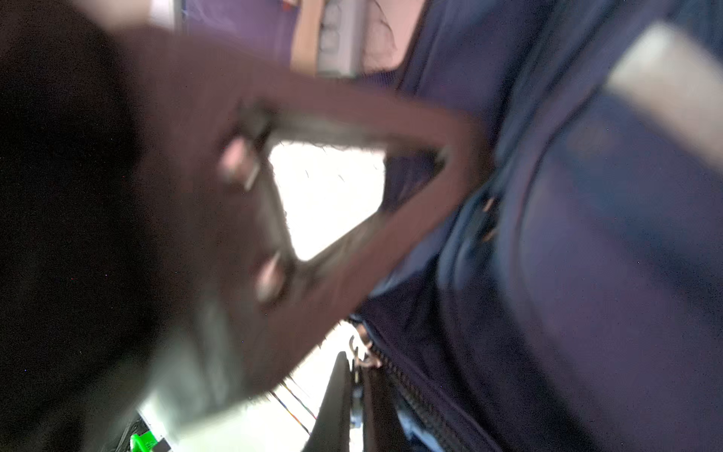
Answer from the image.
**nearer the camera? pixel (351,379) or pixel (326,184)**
pixel (351,379)

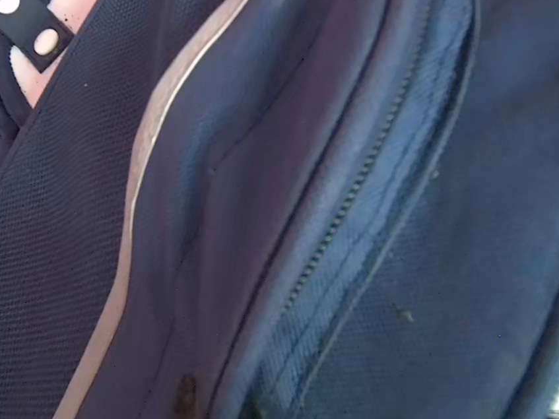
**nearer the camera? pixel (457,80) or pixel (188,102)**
pixel (457,80)

